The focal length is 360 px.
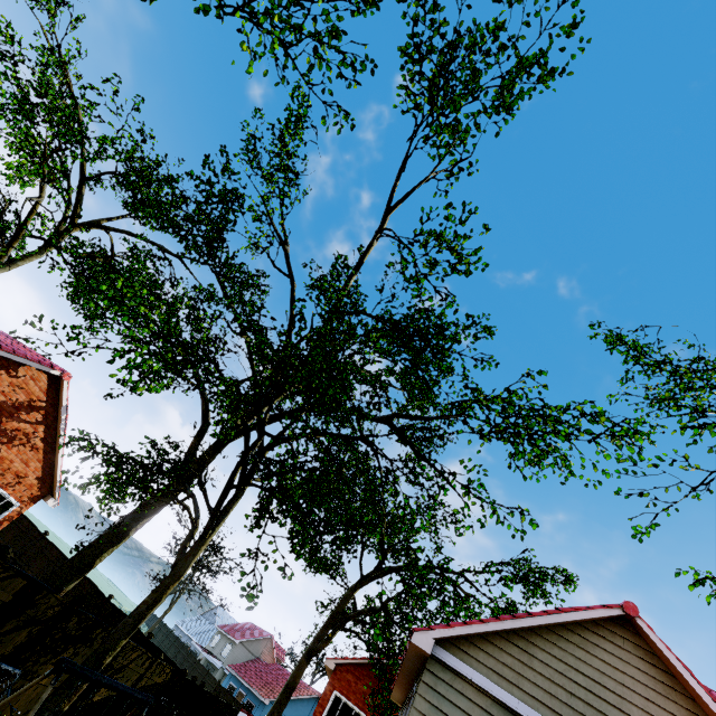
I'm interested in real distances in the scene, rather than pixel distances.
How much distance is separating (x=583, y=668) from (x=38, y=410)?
20350 millimetres

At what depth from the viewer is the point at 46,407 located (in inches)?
596

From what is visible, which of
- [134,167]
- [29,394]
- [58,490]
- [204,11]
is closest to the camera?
[204,11]

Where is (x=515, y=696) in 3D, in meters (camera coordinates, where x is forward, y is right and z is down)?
(8.00, 3.51, 7.56)

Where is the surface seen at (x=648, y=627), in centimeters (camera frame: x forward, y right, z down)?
(875, 710, 658)

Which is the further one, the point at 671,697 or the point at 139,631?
the point at 139,631

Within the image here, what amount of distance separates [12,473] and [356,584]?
1791cm

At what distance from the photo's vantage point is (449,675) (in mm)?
8281

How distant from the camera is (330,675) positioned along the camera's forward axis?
22.0 metres

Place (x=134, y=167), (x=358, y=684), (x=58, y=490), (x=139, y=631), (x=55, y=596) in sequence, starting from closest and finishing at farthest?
(x=55, y=596) < (x=58, y=490) < (x=139, y=631) < (x=358, y=684) < (x=134, y=167)

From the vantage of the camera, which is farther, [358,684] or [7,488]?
[358,684]

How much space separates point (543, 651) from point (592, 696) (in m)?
1.11

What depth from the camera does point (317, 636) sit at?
19.6m

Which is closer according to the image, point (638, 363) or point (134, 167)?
point (638, 363)

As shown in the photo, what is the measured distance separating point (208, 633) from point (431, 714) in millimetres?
73465

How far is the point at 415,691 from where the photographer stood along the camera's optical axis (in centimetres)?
813

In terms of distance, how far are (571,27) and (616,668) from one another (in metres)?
18.0

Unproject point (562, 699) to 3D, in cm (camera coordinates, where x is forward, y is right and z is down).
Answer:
(795, 454, 759)

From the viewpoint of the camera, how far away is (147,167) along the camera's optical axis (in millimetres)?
30250

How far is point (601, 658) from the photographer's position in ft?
27.9

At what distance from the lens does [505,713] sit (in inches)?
307

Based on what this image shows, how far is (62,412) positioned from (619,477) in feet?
65.3

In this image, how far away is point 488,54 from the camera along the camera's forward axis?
40.4ft
